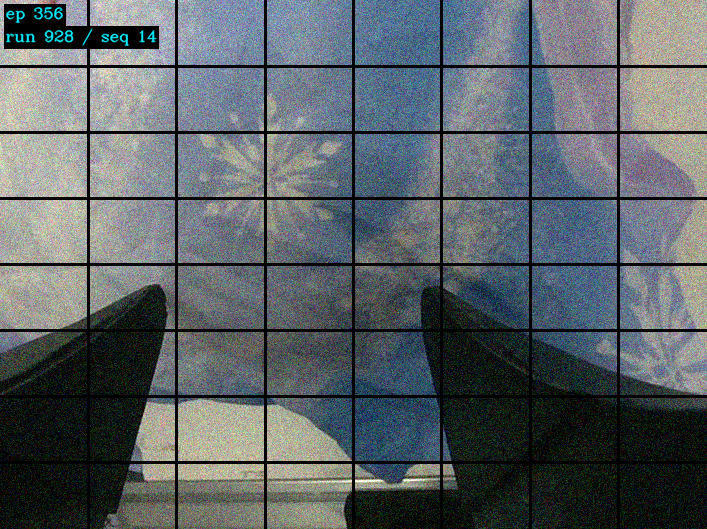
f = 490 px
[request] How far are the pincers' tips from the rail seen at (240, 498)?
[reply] Measured from the fingertips, the rail seen at (240, 498) is 286 millimeters away.
